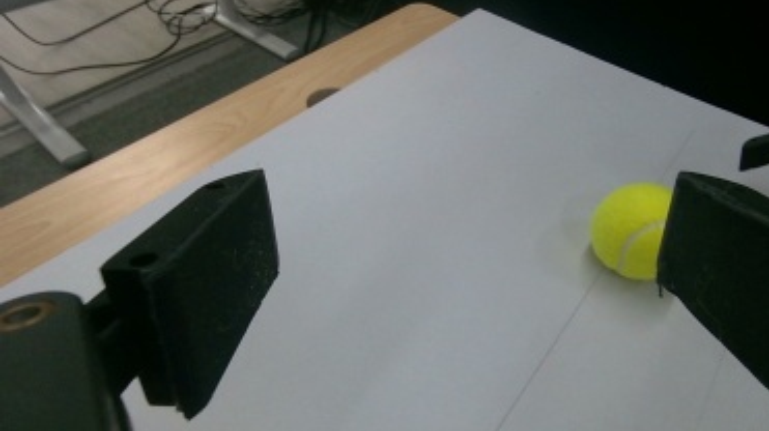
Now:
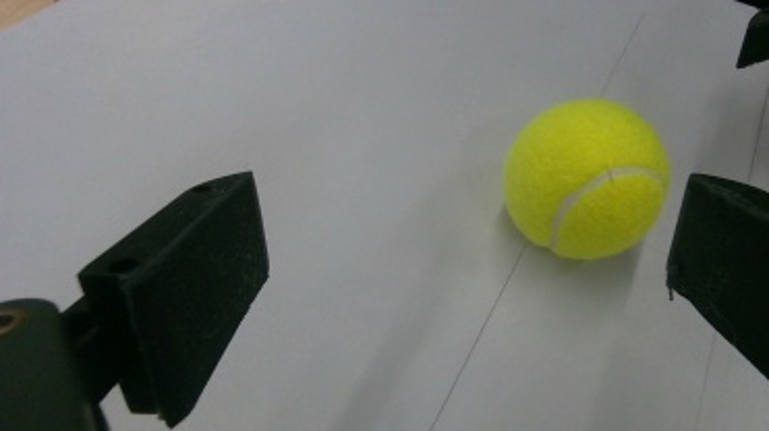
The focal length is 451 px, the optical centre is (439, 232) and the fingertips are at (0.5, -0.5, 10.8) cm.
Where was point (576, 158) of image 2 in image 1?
[638, 214]
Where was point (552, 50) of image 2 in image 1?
[624, 151]
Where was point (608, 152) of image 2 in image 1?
[656, 211]
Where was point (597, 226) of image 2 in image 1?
[648, 254]
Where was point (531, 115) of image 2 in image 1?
[608, 192]
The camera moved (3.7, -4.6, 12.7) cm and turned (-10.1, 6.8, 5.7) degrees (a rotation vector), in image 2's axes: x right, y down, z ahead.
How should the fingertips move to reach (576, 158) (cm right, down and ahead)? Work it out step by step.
Match in image 1: (638, 214)
Lens distortion: small
Corrected for the turn = (638, 214) rotated by (10.1, -6.8, -5.7) degrees = (575, 119)
Disparity in y = 119 - 158 = -39 px
Pixels from centre = 119 - 232 = -113 px
Depth = (focal length * move down - pixels from centre * move ahead) / disparity = (451 * (-4.6) - (-113) * 12.7) / (-39) = (-2074.6 - (-1435.1)) / (-39) = -639.5 / (-39) = 16.4 cm
Right of the camera = (x - centre x) * depth / focal length = (576 - 439) * 16.4 / 451 = 5.0 cm
Down from the camera = (y - centre y) * depth / focal length = (158 - 232) * 16.4 / 451 = -2.7 cm
Offset = (right, down, depth) - fingertips = (5.0, -2.7, 16.4) - (0.5, -0.5, 10.8) = (4.5, -2.2, 5.6) cm
Between the fingers? no
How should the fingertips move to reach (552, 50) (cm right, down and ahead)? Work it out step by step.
Match in image 1: (624, 151)
Lens distortion: small
Corrected for the turn = (624, 151) rotated by (10.1, -6.8, -5.7) degrees = (559, 55)
Disparity in x = 559 - 552 = 7 px, too small to triangulate
Depth ≈ 28.8 cm
Right of the camera = (x - centre x) * depth / focal length = (552 - 439) * 28.8 / 451 = 7.2 cm
Down from the camera = (y - centre y) * depth / focal length = (50 - 232) * 28.8 / 451 = -11.6 cm
Offset = (right, down, depth) - fingertips = (7.2, -11.6, 28.8) - (0.5, -0.5, 10.8) = (6.7, -11.1, 18.0) cm
Between the fingers? no
